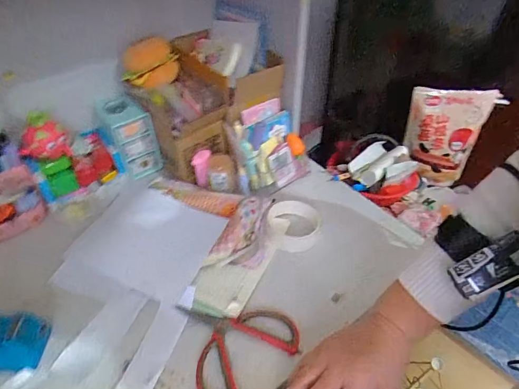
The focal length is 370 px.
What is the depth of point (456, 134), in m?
0.86
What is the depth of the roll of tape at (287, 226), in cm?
57.8
